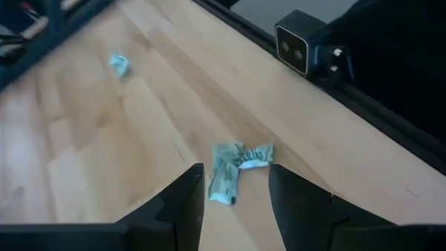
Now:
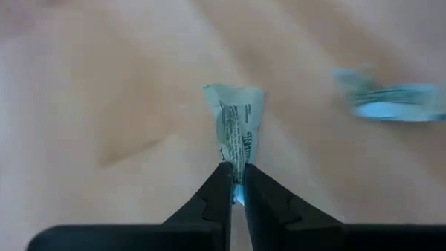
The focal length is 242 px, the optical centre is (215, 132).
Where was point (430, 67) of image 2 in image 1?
[281, 128]
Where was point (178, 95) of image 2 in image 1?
[161, 164]
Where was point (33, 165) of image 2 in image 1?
[99, 209]
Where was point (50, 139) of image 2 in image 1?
[105, 195]
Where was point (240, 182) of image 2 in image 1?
on the gripper
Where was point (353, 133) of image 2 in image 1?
[241, 170]
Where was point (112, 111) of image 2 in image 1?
[132, 176]
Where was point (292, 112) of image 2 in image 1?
[213, 164]
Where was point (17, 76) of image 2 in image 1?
[89, 165]
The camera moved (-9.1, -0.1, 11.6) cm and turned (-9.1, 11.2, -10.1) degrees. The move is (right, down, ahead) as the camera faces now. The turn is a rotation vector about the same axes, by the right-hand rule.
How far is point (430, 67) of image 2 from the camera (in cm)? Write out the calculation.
Same point in image 1: (281, 128)
Lens distortion: small
With the camera's turn undone = (281, 128) rotated by (9.1, -11.2, 10.1) degrees = (236, 97)
Parallax in x = 236 - 430 = -194 px
Pixels from centre = 236 - 215 = 21 px
Depth = (focal length * move right - pixels from centre * move ahead) / parallax = (242 * (-9.1) - 21 * 11.6) / (-194) = (-2202.2 - 243.6) / (-194) = -2445.8 / (-194) = 12.6 cm
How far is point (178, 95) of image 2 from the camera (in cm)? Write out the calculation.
Same point in image 1: (161, 164)
Lens distortion: small
With the camera's turn undone = (161, 164) rotated by (9.1, -11.2, 10.1) degrees = (107, 111)
Parallax in x = 107 - 178 = -71 px
Pixels from centre = 107 - 215 = -108 px
Depth = (focal length * move right - pixels from centre * move ahead) / parallax = (242 * (-9.1) - (-108) * 11.6) / (-71) = (-2202.2 - (-1252.8)) / (-71) = -949.4 / (-71) = 13.4 cm
